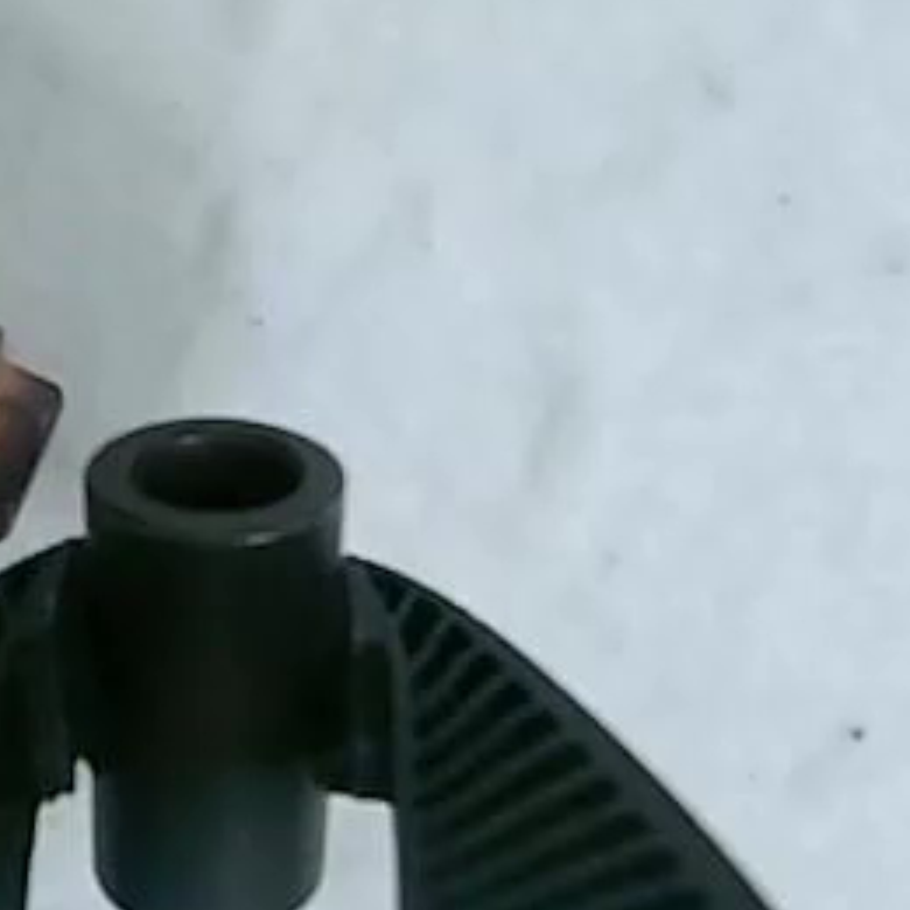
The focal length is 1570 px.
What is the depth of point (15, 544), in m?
0.151
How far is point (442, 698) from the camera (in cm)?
11.0
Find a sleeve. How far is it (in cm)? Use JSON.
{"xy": [215, 750], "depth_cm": 11.8}
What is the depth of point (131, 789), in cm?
12.1
